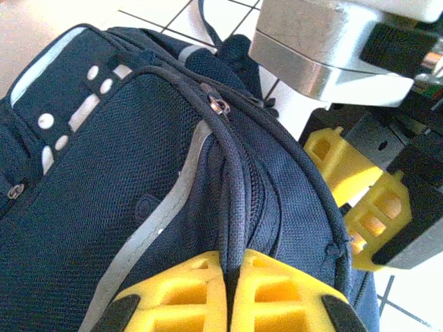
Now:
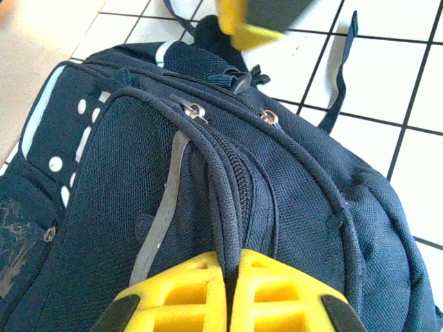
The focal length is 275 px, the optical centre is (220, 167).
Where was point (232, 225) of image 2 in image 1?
moved
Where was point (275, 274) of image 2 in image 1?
on the gripper
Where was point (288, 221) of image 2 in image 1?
moved
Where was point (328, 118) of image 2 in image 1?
hidden
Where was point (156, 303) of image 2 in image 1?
on the gripper
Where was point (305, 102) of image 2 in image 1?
hidden
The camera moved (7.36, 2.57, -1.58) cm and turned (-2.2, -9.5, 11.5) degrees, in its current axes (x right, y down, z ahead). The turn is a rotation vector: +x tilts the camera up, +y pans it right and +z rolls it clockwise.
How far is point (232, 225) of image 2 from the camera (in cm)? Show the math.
Same point in image 1: it moved, so can't triangulate
Estimated depth ≈ 8.7 cm
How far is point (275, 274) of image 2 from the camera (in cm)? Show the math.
Same point in image 1: it moves with the camera, so can't triangulate
Estimated depth ≈ 7.4 cm
